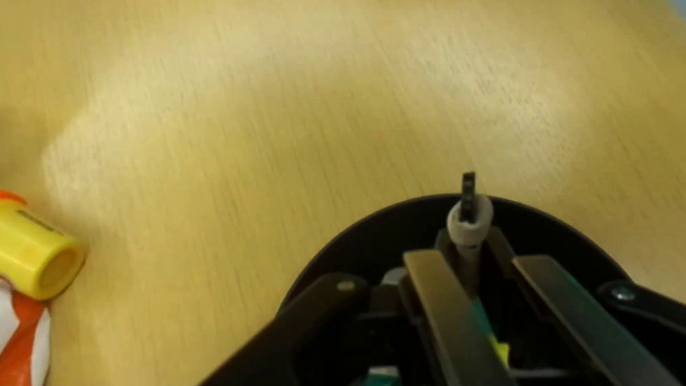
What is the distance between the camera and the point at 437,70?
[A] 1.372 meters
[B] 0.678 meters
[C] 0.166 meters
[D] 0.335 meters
D
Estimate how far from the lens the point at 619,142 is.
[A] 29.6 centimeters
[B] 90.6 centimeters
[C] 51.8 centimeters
A
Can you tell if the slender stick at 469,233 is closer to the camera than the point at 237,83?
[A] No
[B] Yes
B
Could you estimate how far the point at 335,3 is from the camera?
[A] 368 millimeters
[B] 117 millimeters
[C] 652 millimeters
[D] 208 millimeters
A
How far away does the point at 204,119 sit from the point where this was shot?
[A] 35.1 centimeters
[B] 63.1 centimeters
A
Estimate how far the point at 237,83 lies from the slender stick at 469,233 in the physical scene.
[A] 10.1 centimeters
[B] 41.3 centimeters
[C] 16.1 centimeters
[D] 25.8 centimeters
D
